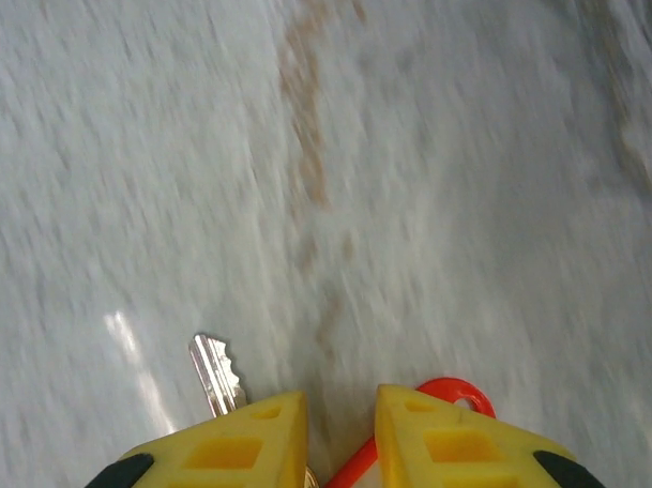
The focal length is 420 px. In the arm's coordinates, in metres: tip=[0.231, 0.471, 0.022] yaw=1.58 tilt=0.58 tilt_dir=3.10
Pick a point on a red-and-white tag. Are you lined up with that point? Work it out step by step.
Red-and-white tag: at (455, 394)
Where the gripper would land: (343, 406)
Error right in the picture ≈ 0.026 m
Error up in the picture ≈ 0.003 m
Picture right, in the arm's axes = (cos(yaw), sin(yaw)) = (cos(1.58), sin(1.58)) = (-0.009, 1.000)
Picture up, in the arm's axes = (-sin(yaw), cos(yaw)) = (-1.000, -0.009)
Move = error right × picture right + error up × picture up = 0.026 × (-0.009, 1.000) + 0.003 × (-1.000, -0.009) = (-0.003, 0.026) m
New position = tip + move = (0.231, 0.471) + (-0.003, 0.026) = (0.228, 0.497) m
Length of the move = √((-0.003)² + 0.026²) = 0.026 m
Lined up (within 0.02 m)? 0.026 ≥ 0.02, so no
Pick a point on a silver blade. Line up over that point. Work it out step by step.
Silver blade: at (216, 372)
Where the gripper would land: (343, 406)
Error right in the picture ≈ -0.029 m
Error up in the picture ≈ 0.008 m
Picture right, in the arm's axes = (cos(yaw), sin(yaw)) = (cos(1.58), sin(1.58)) = (-0.009, 1.000)
Picture up, in the arm's axes = (-sin(yaw), cos(yaw)) = (-1.000, -0.009)
Move = error right × picture right + error up × picture up = -0.029 × (-0.009, 1.000) + 0.008 × (-1.000, -0.009) = (-0.008, -0.029) m
New position = tip + move = (0.231, 0.471) + (-0.008, -0.029) = (0.223, 0.442) m
Length of the move = √((-0.008)² + (-0.029)²) = 0.030 m
Lined up before moving (within 0.02 m)? 0.030 ≥ 0.02, so no
